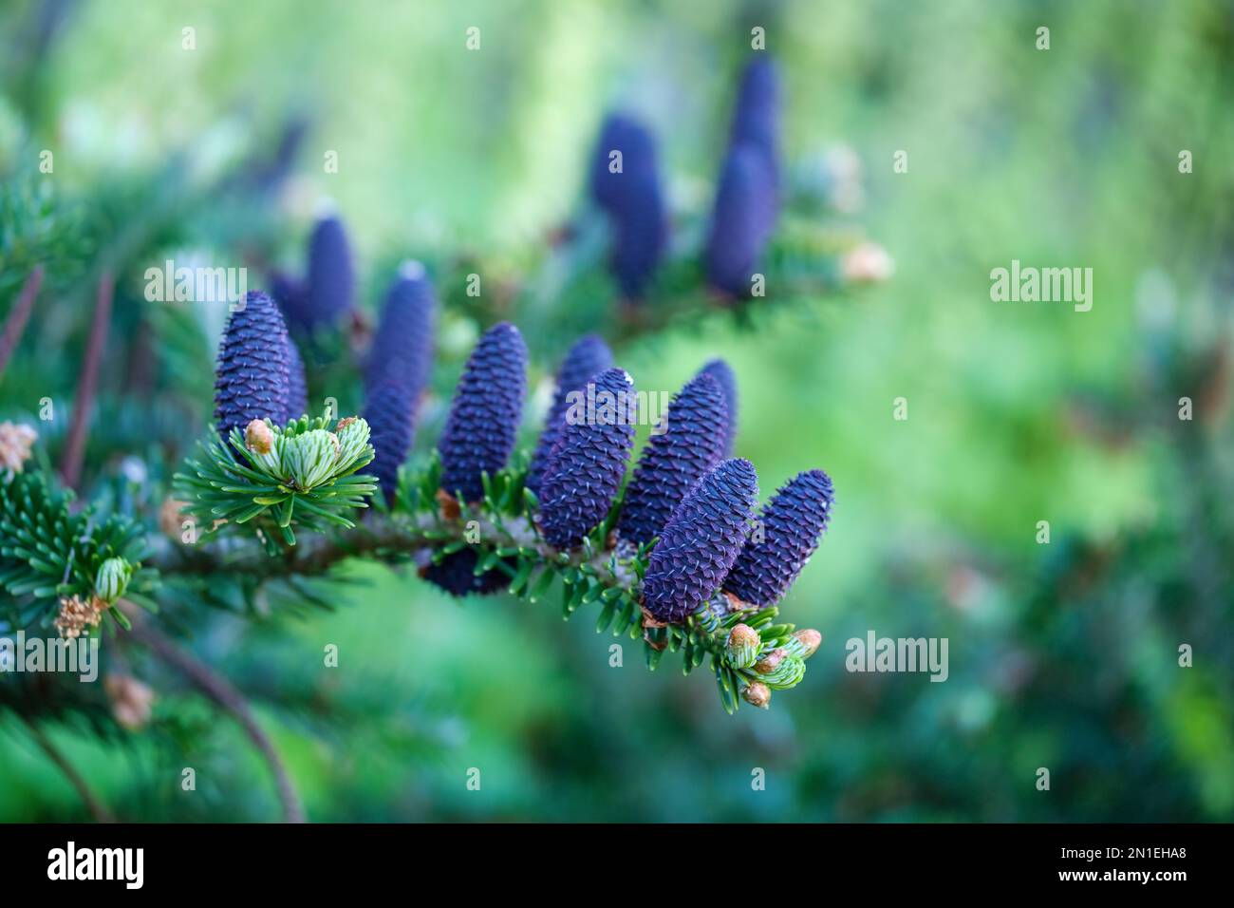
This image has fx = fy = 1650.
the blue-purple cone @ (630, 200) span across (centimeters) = 2.2
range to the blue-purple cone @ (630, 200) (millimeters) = 544
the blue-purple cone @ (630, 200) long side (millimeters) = 60
